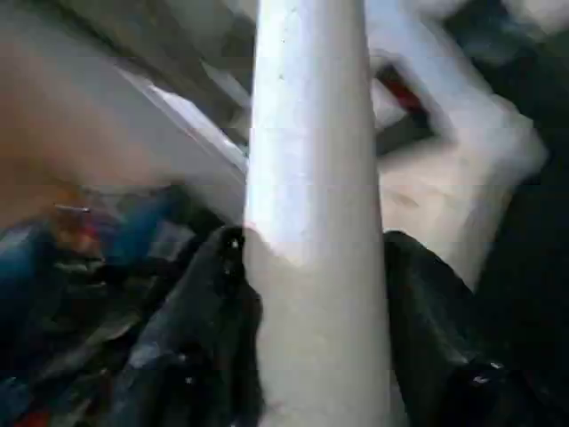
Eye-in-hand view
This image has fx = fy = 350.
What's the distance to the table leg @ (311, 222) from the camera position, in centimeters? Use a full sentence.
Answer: The z-distance from the camera to the table leg @ (311, 222) is 8.3 cm.
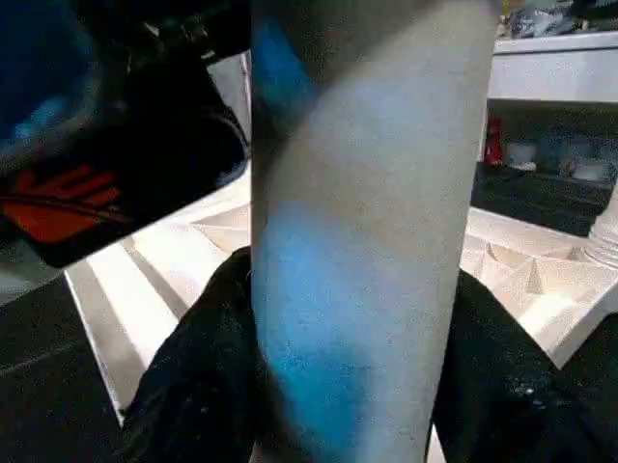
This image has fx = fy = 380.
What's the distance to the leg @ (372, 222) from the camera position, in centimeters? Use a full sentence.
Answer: The z-distance from the camera to the leg @ (372, 222) is 6.2 cm.
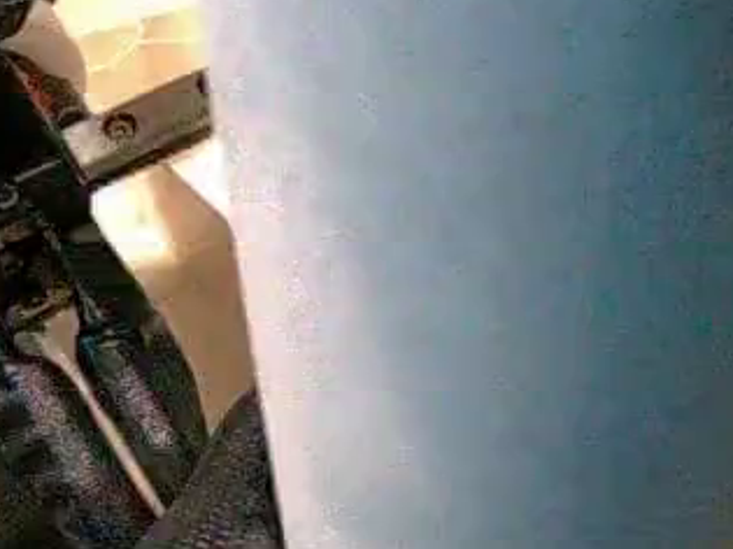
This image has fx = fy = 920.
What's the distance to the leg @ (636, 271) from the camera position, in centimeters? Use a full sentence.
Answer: The z-distance from the camera to the leg @ (636, 271) is 4.3 cm.
